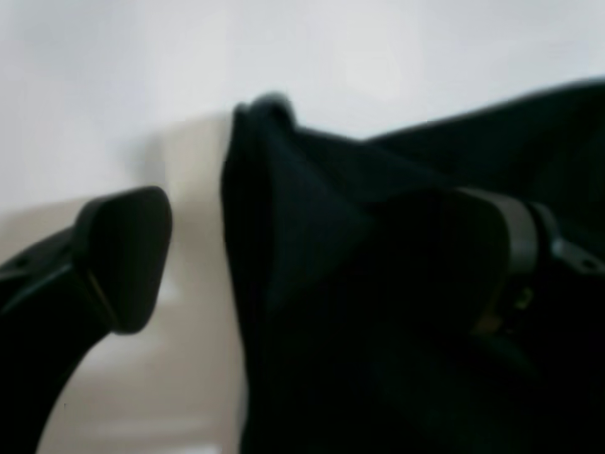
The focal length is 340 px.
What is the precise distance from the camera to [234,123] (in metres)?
0.115

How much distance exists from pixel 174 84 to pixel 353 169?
0.223 ft

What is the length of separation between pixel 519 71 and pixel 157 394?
0.583ft

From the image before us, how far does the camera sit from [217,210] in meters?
0.118

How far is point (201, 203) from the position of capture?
0.398 feet

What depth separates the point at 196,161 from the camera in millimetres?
121

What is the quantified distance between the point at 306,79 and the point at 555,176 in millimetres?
85

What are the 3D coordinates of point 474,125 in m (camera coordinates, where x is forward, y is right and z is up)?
(0.100, 0.051, 0.030)

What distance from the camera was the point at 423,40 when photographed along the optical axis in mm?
109

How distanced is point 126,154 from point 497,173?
4.88 inches

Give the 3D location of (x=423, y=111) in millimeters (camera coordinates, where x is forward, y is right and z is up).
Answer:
(112, 40, 38)

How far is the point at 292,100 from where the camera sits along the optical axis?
0.374 feet

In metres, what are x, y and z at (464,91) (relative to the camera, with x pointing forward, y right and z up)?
(0.111, 0.053, 0.044)

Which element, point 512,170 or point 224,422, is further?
point 224,422

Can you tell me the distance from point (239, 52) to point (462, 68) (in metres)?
0.073

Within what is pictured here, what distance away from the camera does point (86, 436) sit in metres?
0.145

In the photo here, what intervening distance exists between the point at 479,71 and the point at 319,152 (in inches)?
2.36

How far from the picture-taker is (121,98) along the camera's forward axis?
11.9 centimetres

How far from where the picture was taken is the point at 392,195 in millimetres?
102
